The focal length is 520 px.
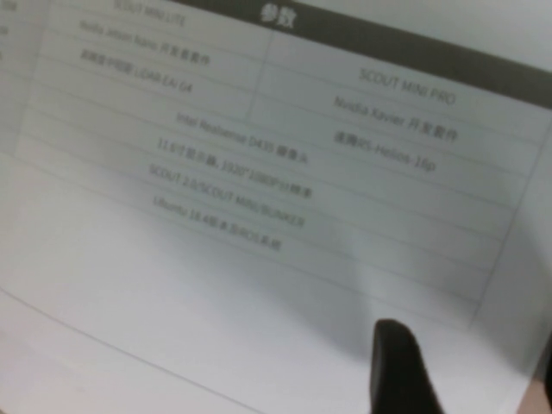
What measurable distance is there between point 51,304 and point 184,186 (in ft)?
0.175

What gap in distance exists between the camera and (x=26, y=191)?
0.494 feet

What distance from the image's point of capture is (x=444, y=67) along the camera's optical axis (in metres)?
0.121

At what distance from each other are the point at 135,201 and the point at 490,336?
0.095 meters

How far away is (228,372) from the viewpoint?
139mm

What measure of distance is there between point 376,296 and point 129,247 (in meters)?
0.067

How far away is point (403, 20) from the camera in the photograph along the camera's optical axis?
12.3 centimetres

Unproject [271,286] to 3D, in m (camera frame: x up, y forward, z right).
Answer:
(-0.018, 0.134, -0.001)

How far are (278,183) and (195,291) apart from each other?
0.037 m

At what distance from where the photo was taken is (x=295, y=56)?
0.423 ft

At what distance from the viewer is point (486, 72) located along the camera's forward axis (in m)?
0.119

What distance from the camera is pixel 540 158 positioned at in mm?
118

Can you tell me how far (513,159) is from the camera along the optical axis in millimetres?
119

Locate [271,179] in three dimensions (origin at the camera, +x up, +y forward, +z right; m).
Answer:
(0.010, 0.132, -0.001)

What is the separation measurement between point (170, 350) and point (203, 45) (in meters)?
0.081

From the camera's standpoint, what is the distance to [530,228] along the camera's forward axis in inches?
4.70

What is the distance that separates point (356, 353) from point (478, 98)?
0.067 meters

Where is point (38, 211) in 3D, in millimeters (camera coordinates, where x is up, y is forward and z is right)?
(2, 150, -67)
